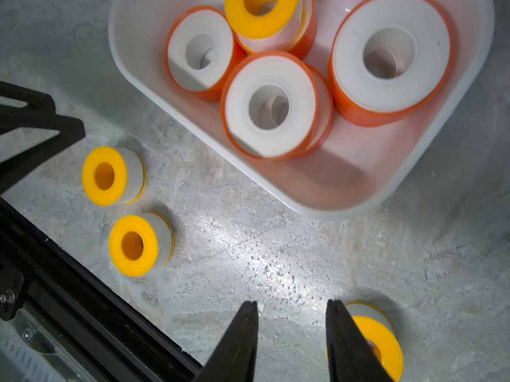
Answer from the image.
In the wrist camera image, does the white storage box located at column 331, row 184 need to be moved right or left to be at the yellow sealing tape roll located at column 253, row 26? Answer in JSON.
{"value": "left"}
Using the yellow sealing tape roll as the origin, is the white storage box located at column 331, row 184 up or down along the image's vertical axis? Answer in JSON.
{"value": "down"}
